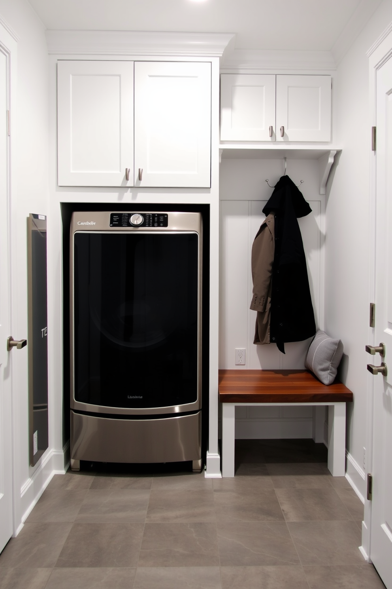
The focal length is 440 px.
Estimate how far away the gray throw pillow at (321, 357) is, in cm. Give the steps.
Edge pixels: (338, 339), (320, 381)
Physical size ≈ 27.7 cm
Apparent size = √((338 − 320)² + (381 − 339)²) = 46 px
Depth = focal length × physical size / apparent size = 440 × 27.7 / 46 = 265.0 cm
